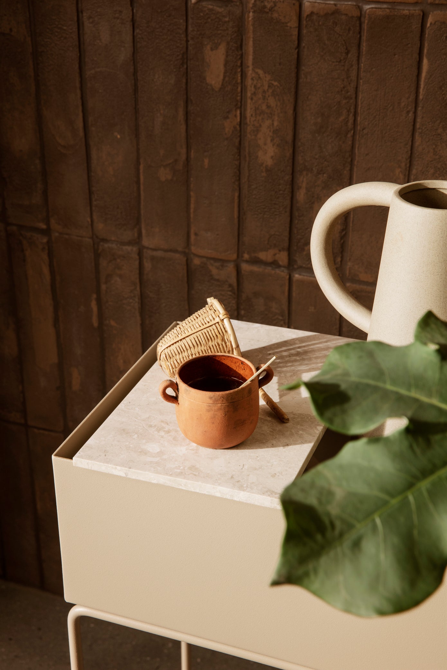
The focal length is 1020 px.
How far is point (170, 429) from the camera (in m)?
1.251
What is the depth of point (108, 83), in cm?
167.5
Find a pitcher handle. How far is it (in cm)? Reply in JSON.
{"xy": [326, 245], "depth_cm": 126.8}
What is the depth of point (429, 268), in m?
1.137
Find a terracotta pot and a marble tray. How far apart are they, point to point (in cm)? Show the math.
Terracotta pot: pixel (216, 406), depth ≈ 116.1 cm
Marble tray: pixel (218, 469), depth ≈ 118.1 cm
Gap across the image ≈ 7.5 cm
Depth gap = 118.1 − 116.1 = 2.0 cm
Distance = √(gap across the image² + depth gap²) = √(7.5² + 2.0²) = 7.8 cm
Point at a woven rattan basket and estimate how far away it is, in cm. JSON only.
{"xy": [204, 342], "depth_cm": 128.8}
